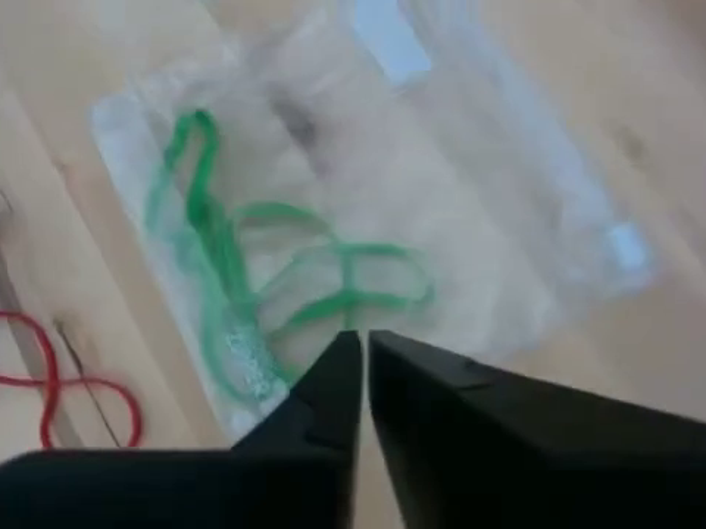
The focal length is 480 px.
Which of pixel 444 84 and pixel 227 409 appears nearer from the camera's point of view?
pixel 227 409

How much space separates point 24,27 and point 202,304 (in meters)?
0.152

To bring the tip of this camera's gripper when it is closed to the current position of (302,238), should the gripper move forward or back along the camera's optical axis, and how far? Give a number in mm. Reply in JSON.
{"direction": "forward", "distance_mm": 67}

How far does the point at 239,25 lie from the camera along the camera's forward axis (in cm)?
19.6

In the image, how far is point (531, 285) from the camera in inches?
6.78

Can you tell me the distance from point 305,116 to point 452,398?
14.7 centimetres

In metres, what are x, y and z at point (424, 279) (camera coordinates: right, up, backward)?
(0.025, -0.006, -0.173)

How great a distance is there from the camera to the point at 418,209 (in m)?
0.179

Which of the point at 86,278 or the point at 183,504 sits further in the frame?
the point at 86,278

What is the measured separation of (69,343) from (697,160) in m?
0.240

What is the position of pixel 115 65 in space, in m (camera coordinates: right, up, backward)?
(-0.100, 0.084, -0.193)

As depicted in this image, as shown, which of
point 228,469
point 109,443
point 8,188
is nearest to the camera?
point 228,469

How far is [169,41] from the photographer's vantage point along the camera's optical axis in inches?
7.69

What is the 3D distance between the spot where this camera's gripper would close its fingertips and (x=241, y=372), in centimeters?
7.3

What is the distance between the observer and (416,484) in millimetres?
64

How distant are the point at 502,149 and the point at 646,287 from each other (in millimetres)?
69

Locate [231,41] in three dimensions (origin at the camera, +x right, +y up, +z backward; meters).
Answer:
(-0.051, 0.093, -0.195)

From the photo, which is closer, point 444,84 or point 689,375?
point 689,375

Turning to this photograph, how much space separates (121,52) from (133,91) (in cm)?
2.0

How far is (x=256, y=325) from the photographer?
0.557 feet

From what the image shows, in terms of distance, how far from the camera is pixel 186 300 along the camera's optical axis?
172 millimetres

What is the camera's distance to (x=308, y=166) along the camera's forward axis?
18.3cm

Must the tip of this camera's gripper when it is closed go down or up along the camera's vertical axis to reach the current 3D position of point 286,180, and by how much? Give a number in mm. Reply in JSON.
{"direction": "up", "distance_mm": 52}

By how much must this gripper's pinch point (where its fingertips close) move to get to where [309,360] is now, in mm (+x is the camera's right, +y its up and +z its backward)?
(-17, -15, -58)

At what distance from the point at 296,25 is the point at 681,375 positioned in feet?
0.630

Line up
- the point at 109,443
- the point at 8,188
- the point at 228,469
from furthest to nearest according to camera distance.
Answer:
the point at 8,188 → the point at 109,443 → the point at 228,469

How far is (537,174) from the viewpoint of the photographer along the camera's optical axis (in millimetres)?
181
